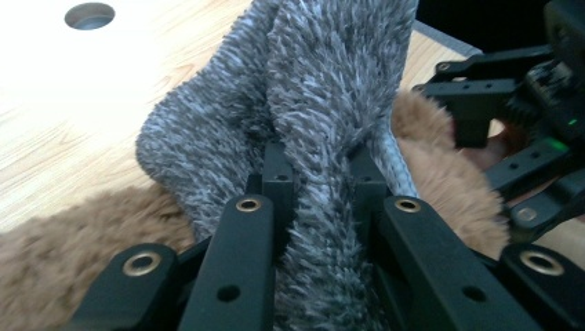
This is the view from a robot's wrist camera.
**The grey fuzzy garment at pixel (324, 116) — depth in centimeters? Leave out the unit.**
9.5

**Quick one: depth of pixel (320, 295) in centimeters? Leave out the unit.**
8.3

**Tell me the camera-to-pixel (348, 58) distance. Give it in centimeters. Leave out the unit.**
9.8

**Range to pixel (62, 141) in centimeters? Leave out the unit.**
23.7

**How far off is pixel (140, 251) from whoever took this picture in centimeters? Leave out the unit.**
6.5

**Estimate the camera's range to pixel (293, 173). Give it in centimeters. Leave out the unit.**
9.3

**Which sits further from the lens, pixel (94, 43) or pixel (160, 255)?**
pixel (94, 43)

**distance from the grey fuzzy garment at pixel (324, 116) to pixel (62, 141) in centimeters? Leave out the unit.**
24.0

